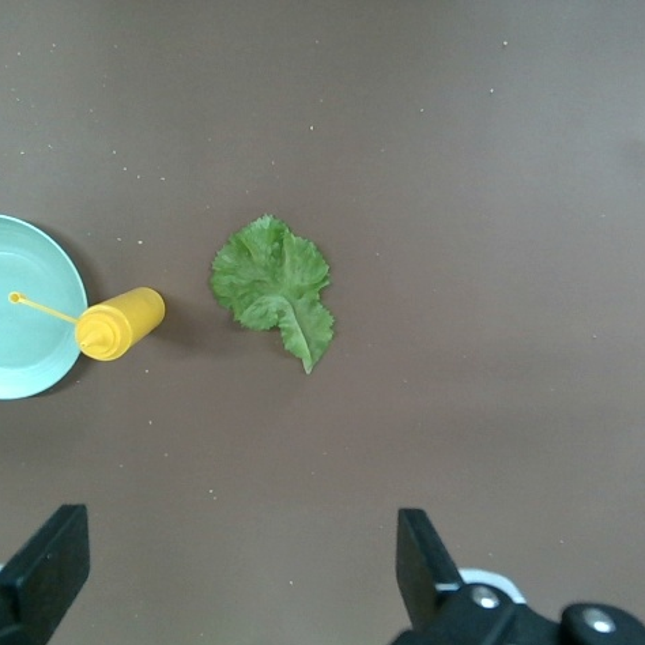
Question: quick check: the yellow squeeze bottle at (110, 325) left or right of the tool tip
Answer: Left, that's it.

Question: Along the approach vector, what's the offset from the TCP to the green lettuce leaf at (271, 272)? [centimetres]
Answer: 40.5 centimetres from the fingertips.

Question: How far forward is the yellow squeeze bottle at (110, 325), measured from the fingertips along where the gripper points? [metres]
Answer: Approx. 0.270 metres.

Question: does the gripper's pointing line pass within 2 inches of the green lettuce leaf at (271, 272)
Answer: no

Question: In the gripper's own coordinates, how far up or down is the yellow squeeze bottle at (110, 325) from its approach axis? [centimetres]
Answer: Move the gripper 3.1 centimetres up.

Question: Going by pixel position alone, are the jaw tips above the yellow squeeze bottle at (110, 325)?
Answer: No.

